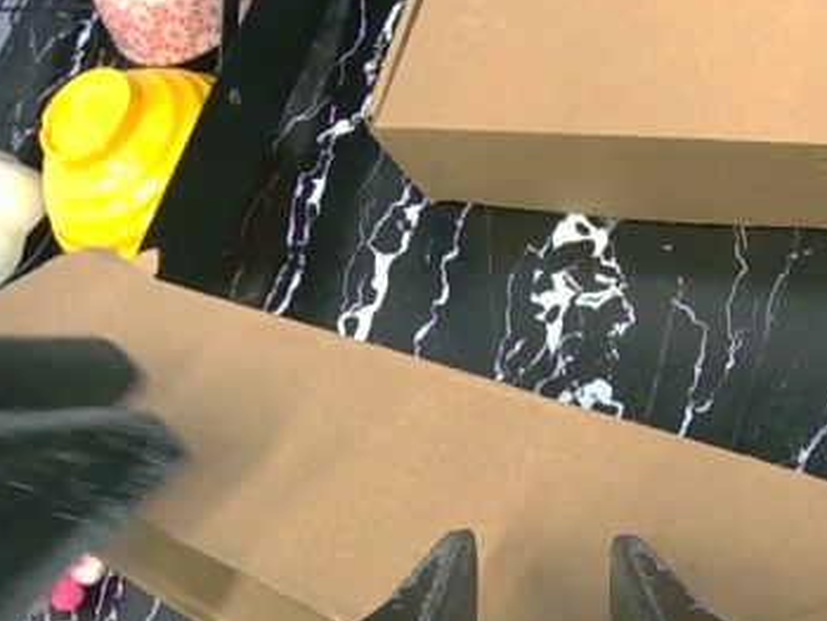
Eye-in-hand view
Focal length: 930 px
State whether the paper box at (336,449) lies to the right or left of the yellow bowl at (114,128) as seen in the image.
right

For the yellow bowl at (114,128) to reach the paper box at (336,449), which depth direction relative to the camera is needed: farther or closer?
closer

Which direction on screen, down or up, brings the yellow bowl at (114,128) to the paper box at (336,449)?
down

